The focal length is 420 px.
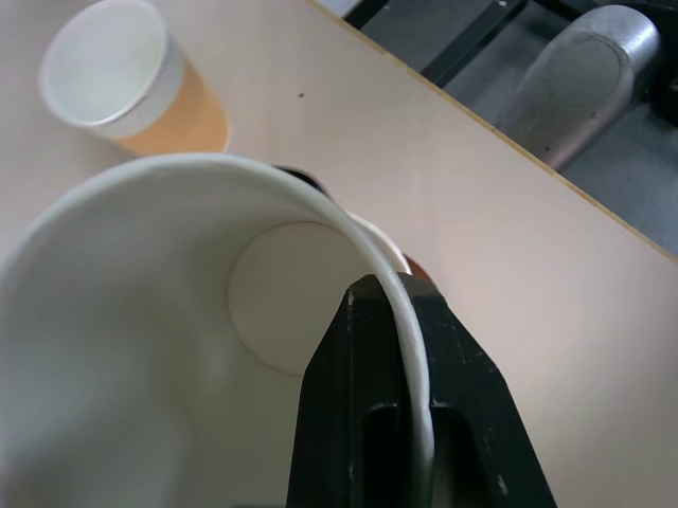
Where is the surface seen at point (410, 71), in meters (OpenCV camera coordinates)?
(0.044, -0.114, 0.257)

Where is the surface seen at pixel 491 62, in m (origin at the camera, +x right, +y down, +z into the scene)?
(0.337, -0.432, 0.923)

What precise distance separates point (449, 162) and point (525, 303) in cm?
8.8

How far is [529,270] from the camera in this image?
0.709ft

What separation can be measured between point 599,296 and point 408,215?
0.105 metres

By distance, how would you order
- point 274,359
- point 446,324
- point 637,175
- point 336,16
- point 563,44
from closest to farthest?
point 446,324 < point 274,359 < point 336,16 < point 563,44 < point 637,175

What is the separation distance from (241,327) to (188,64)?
165mm

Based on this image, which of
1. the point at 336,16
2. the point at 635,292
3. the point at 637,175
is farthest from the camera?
the point at 637,175

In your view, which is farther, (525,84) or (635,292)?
(525,84)

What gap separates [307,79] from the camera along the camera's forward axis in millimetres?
271

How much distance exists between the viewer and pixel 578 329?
0.206m

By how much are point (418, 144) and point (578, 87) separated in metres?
0.199

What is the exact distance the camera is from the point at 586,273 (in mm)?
210

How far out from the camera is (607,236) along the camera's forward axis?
0.690 feet

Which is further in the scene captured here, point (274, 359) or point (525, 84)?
point (525, 84)

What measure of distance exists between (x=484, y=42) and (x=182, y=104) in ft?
2.970

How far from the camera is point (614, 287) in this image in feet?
0.673

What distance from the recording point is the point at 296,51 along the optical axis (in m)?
0.277

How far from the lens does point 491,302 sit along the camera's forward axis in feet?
0.712

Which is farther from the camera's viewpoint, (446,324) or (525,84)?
(525,84)

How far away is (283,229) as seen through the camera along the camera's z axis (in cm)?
12.6

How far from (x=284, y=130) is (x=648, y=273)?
0.218 meters

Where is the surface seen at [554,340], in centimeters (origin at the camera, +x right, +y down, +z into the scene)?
(10.7, 4.2, 20.7)
